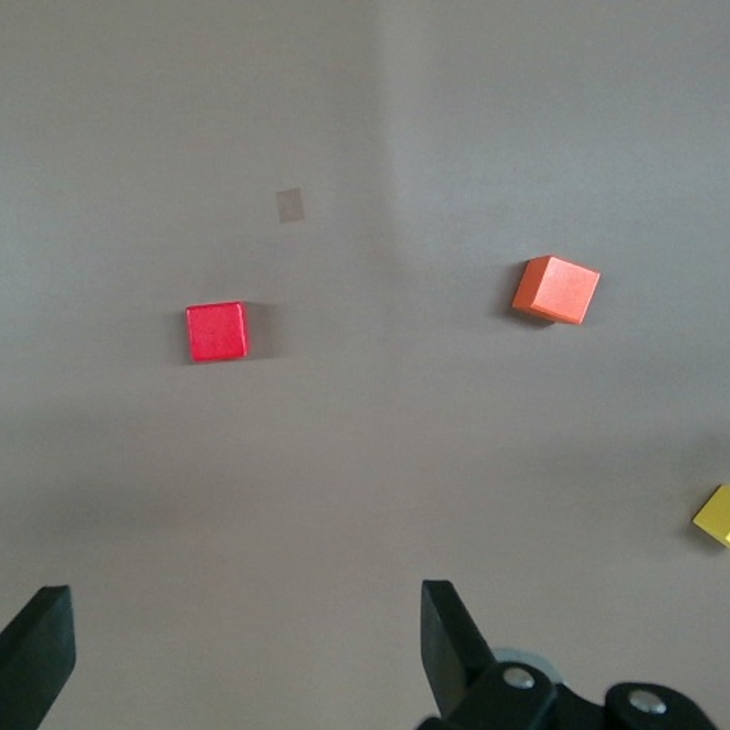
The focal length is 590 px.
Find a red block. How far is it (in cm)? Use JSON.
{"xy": [216, 326], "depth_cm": 53.0}
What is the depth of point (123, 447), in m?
0.589
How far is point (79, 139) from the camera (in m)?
0.551
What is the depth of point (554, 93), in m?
0.546
